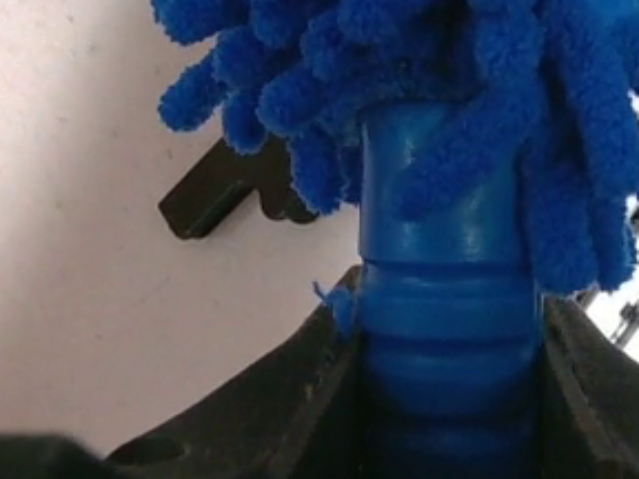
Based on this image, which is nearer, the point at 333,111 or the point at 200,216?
the point at 333,111

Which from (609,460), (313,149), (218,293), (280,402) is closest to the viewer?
(609,460)

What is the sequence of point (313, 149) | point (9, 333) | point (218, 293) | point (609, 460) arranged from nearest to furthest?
point (609, 460) < point (313, 149) < point (218, 293) < point (9, 333)

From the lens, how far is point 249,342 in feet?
1.063

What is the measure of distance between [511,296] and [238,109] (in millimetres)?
44

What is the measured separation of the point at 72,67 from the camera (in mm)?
334

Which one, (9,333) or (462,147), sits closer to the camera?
(462,147)

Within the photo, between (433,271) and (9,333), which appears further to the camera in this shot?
(9,333)

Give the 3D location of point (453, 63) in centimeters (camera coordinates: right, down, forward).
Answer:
(1.6, -2.1, 10.1)

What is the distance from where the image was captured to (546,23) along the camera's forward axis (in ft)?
0.314

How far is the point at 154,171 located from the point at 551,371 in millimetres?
246

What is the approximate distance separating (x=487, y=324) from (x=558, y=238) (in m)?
0.014

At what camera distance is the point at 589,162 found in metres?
0.098

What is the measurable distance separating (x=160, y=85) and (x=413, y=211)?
0.235 meters

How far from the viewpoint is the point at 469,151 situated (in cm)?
10.0

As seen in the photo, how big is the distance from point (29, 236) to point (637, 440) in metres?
0.302

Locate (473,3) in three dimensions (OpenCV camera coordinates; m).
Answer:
(0.017, -0.026, 0.092)

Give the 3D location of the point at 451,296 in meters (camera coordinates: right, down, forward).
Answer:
(0.017, 0.007, 0.109)

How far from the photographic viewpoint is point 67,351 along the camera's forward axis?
346mm

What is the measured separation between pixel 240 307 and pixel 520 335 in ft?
0.722

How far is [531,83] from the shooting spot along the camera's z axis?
98 mm

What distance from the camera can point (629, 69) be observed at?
0.335ft

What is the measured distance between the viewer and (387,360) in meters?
0.112
